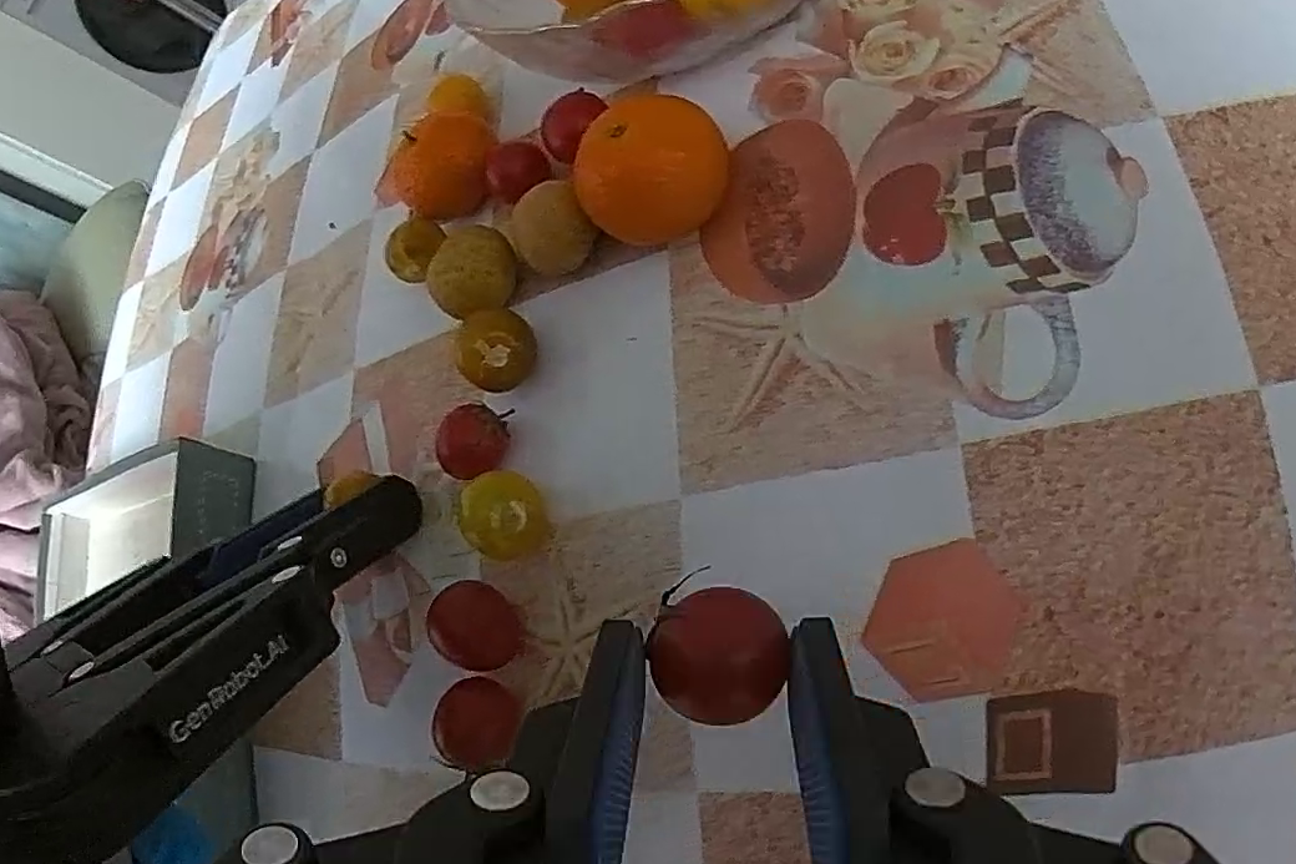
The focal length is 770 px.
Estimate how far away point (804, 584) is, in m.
0.158
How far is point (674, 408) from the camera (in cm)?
18.2
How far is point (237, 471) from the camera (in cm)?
26.0
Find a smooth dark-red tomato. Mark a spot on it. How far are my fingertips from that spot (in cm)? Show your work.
Where the fingertips would meet: pixel (717, 663), depth ≈ 12.9 cm
Smooth dark-red tomato: pixel (719, 656), depth ≈ 11.6 cm
Ahead = object depth - fingertip depth = 11.6 - 12.9 = -1.3 cm
Right of the fingertips ≈ 0.0 cm
Down from the fingertips ≈ -0.5 cm
Straight-line distance = sqrt(ahead^2 + right^2 + down^2) = sqrt((-1.3)^2 + 0.0^2 + (-0.5)^2) = 1.4 cm
